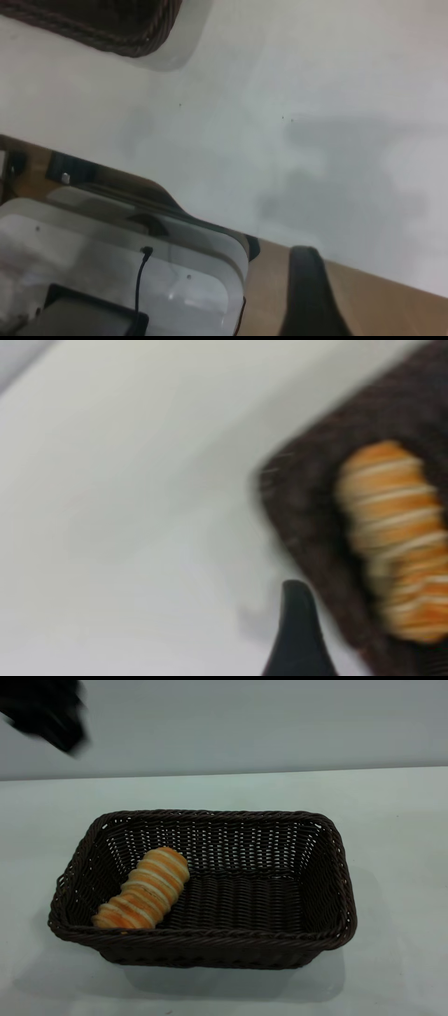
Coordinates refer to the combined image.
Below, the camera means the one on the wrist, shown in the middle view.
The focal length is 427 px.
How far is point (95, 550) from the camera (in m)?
0.425
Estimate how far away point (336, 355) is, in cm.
38.9
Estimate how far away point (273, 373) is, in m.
0.400
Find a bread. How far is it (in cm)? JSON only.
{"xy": [396, 542], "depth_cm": 30.7}
